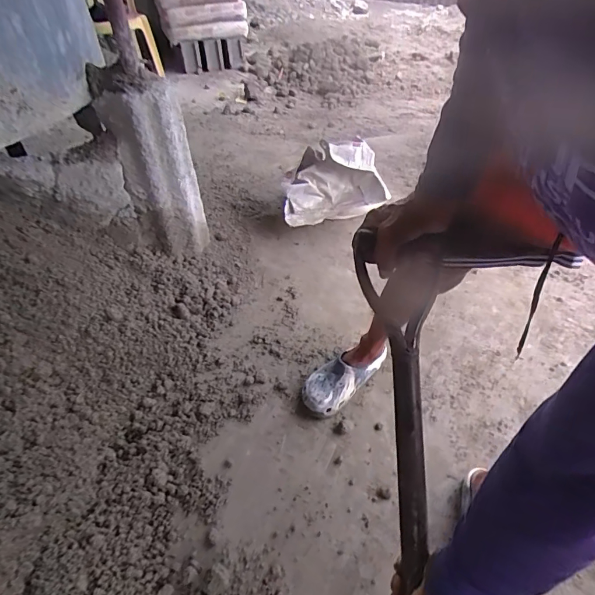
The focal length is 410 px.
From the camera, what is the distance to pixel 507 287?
1317 mm

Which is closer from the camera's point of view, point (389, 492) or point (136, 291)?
point (389, 492)

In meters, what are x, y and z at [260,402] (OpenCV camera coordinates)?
(-0.089, 0.258, 1.018)

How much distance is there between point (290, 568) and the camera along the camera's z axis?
75.7 cm

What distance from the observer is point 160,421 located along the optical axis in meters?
0.958

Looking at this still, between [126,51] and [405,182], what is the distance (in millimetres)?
1221

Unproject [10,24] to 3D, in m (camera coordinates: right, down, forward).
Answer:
(-0.600, -0.573, 0.910)

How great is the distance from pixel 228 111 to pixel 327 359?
209.1 cm

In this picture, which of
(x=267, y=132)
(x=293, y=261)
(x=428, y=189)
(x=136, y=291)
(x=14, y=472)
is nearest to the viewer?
(x=428, y=189)

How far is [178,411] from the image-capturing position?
98.3 cm

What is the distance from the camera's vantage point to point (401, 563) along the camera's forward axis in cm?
48.6

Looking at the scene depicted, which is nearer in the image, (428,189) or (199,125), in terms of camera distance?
(428,189)

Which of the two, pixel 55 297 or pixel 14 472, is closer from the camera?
pixel 14 472

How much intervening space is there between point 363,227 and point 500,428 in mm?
689

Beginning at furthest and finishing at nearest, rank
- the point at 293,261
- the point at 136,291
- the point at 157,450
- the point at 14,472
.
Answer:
the point at 293,261, the point at 136,291, the point at 157,450, the point at 14,472

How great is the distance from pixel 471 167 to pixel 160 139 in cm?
92.8

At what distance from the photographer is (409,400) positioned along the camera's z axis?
0.505m

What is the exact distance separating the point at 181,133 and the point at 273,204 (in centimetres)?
60.1

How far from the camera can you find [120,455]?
2.921ft

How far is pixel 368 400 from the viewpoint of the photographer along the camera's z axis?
1.017 metres

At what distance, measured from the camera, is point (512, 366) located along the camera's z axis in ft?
3.528

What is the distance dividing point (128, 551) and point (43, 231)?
0.785 m

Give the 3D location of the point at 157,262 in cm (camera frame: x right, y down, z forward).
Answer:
(-42.9, -10.7, 130.0)
